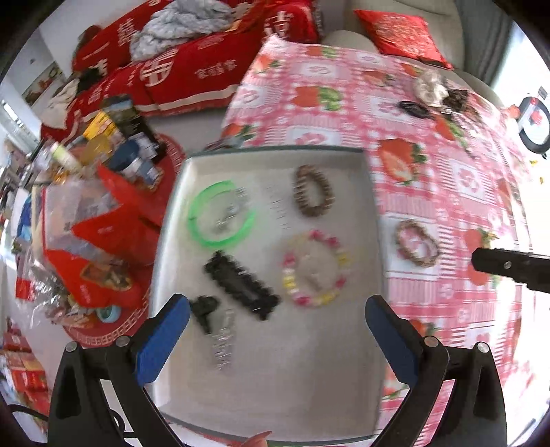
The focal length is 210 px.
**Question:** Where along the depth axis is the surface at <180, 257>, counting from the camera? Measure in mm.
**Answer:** Roughly 213 millimetres

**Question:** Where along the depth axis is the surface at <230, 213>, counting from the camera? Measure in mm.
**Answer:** Roughly 221 millimetres

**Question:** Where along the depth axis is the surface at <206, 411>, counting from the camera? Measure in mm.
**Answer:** Roughly 152 millimetres

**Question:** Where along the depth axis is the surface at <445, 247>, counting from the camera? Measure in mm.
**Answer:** Roughly 192 millimetres

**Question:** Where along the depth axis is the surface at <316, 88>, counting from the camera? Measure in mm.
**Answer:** Roughly 309 millimetres

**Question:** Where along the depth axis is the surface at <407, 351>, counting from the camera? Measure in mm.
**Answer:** Roughly 61 millimetres

